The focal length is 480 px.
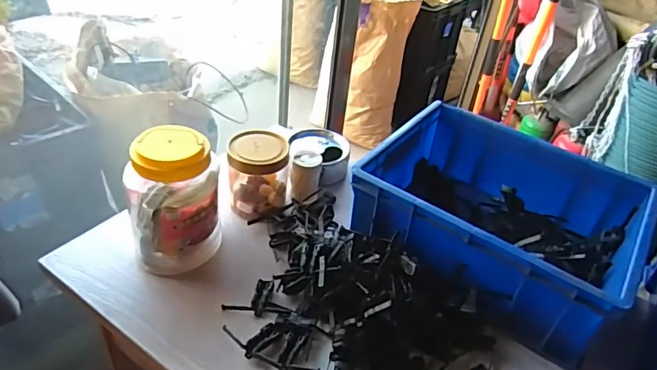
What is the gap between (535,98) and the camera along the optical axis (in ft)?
5.88

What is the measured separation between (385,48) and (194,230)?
5.169 ft

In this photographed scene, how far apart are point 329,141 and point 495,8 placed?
1305mm

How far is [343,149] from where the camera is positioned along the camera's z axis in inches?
31.53

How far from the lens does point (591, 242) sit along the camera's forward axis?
2.267 ft

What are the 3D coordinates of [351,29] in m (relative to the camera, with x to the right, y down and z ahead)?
(0.055, -0.372, 1.151)

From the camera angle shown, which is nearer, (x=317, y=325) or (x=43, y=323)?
(x=317, y=325)

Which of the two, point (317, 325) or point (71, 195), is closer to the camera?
point (317, 325)

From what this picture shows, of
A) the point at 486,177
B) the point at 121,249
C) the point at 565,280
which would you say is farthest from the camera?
the point at 486,177

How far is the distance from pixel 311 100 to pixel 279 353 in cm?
220.6

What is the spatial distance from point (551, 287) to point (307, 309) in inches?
10.77

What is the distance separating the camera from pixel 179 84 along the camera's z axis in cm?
130.5

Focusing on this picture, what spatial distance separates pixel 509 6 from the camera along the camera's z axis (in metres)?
1.81

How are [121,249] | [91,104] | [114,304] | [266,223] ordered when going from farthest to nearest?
1. [91,104]
2. [266,223]
3. [121,249]
4. [114,304]

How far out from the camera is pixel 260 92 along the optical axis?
268.4 centimetres

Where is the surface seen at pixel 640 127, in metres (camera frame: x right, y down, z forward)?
(0.941, -0.175, 1.440)

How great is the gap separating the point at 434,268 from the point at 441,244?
32mm

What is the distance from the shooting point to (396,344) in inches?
20.74

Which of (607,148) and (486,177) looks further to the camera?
(607,148)

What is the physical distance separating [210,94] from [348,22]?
1488 mm

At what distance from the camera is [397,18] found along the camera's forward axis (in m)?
1.93

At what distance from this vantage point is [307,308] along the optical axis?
0.57m

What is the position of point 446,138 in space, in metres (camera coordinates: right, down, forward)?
(0.195, -0.076, 0.790)
